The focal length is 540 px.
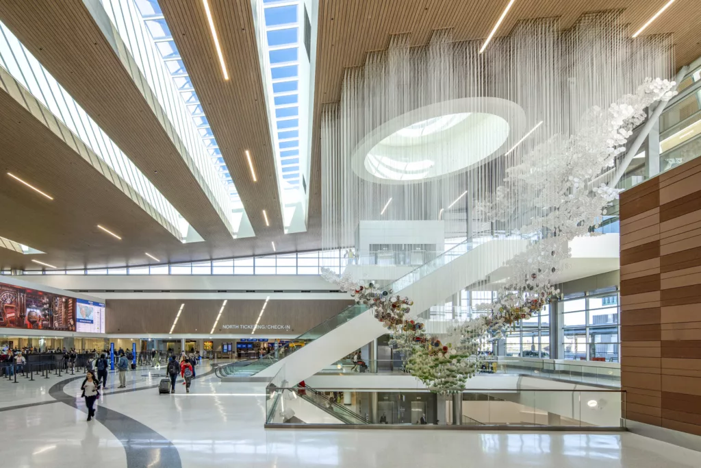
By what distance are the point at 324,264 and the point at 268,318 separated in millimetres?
26995

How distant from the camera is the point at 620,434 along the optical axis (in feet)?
31.8

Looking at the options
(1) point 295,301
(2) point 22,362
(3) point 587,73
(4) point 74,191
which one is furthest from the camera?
(1) point 295,301

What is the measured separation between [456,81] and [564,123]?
2.38 metres

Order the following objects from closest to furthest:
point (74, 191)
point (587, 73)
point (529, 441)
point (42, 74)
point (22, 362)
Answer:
point (529, 441), point (587, 73), point (42, 74), point (74, 191), point (22, 362)

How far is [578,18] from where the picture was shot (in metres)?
10.5

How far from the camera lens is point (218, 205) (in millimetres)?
24859

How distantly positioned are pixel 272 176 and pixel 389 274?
19.4 feet

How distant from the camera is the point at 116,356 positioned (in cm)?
3422

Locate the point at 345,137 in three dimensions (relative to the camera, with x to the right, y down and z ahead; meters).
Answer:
(-0.13, -2.41, 13.55)

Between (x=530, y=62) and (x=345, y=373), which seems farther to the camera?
(x=345, y=373)

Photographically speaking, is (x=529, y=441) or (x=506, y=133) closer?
(x=529, y=441)

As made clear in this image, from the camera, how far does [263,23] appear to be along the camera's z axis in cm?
1238

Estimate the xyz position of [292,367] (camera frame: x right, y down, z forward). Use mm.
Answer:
(-2016, 4652, 18891)

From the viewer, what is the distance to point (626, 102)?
33.0 ft

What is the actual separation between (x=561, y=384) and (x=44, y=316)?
26695mm

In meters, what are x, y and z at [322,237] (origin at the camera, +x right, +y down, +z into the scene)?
(-0.71, 0.09, 13.92)

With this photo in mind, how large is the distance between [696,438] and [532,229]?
442cm

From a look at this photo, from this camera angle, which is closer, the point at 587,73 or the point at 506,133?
the point at 587,73

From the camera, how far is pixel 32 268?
37.6 metres

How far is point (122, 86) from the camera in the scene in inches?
476

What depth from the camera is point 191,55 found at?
11258mm

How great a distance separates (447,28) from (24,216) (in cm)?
1936
